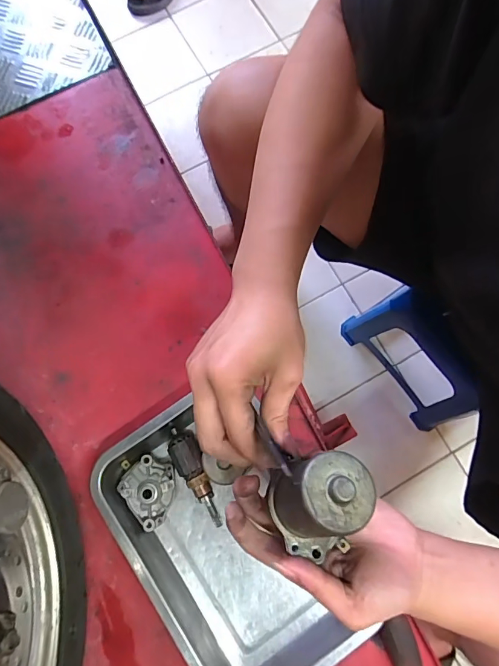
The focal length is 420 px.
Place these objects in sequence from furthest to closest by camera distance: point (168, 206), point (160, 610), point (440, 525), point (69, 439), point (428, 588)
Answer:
point (440, 525) > point (168, 206) > point (69, 439) > point (160, 610) > point (428, 588)

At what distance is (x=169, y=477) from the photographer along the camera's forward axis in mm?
495

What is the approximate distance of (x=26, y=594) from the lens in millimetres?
352

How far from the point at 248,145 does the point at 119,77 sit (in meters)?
0.312

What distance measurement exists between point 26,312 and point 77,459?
20.1cm

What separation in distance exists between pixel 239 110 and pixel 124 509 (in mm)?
439

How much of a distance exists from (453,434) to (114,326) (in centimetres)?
67.4

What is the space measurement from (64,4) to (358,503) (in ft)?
2.519

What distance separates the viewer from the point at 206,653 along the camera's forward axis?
17.67 inches

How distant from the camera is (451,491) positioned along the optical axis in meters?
0.816

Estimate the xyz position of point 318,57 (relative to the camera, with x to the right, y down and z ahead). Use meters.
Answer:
(0.052, -0.208, 0.319)

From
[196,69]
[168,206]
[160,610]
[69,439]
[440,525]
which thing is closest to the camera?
[160,610]

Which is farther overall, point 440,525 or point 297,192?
point 440,525

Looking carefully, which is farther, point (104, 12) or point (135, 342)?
point (104, 12)

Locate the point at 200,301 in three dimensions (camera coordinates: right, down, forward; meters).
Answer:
(-0.064, -0.041, 0.554)

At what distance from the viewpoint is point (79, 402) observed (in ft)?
1.746

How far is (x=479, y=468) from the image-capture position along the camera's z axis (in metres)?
0.468

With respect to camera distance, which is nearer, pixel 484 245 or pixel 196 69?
pixel 484 245

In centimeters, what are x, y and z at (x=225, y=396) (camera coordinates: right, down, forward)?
(-1.6, 4.2, 27.9)

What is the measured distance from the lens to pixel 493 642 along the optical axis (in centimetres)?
29.7

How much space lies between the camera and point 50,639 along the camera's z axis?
0.403 m

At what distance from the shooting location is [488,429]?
469mm

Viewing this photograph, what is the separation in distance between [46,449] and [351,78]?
1.476 ft
